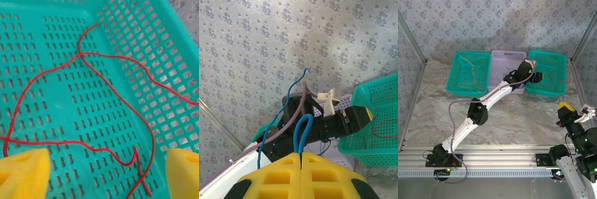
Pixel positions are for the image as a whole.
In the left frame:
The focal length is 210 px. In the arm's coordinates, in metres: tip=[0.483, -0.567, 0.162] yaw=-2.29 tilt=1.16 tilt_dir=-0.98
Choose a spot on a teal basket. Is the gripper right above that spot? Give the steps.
Teal basket: at (183, 113)
Going straight down, the gripper lands at: (33, 198)
Error right in the picture ≈ 0.137 m
Error up in the picture ≈ 0.088 m
Picture right, in the arm's axes = (cos(yaw), sin(yaw)) = (cos(-2.29), sin(-2.29)) = (-0.659, -0.752)
Picture up, in the arm's axes = (-sin(yaw), cos(yaw)) = (0.752, -0.659)
Move = error right × picture right + error up × picture up = 0.137 × (-0.659, -0.752) + 0.088 × (0.752, -0.659) = (-0.024, -0.161) m
New position = tip + move = (0.483, -0.567) + (-0.024, -0.161) = (0.459, -0.728) m
Distance to move = √((-0.024)² + (-0.161)²) = 0.163 m
Lined up (within 0.02 m)? 0.163 ≥ 0.02, so no
